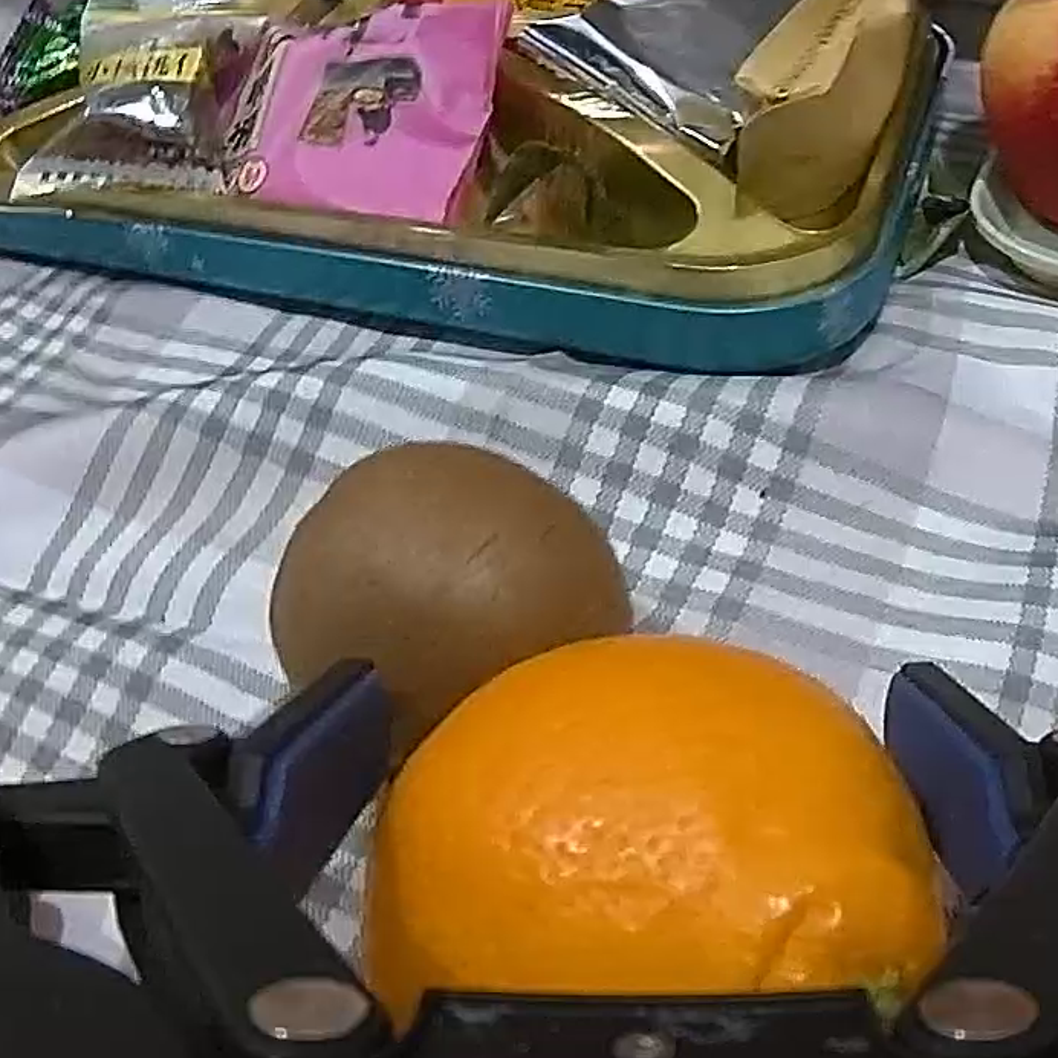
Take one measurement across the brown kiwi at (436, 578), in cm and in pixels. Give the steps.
True size ≈ 5.4 cm
Opposite edges: (282, 669), (574, 498)
Apparent size = √((574 − 282)² + (669 − 498)²) = 338 px
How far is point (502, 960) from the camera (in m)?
0.091
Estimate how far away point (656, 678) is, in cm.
12.1
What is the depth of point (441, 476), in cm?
17.7
